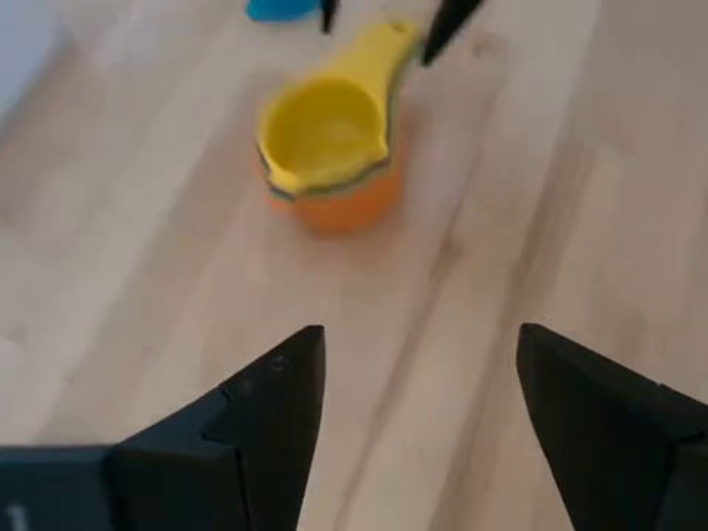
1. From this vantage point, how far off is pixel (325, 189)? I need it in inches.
Around 10.1 in.
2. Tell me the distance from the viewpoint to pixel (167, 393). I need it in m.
Around 0.290 m.
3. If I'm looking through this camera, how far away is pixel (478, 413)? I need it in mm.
Around 256 mm.
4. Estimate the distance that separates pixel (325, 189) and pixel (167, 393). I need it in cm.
Around 15.4 cm.
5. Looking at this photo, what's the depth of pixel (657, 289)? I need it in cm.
Around 26.4 cm.
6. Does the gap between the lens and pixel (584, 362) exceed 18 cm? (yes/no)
No.
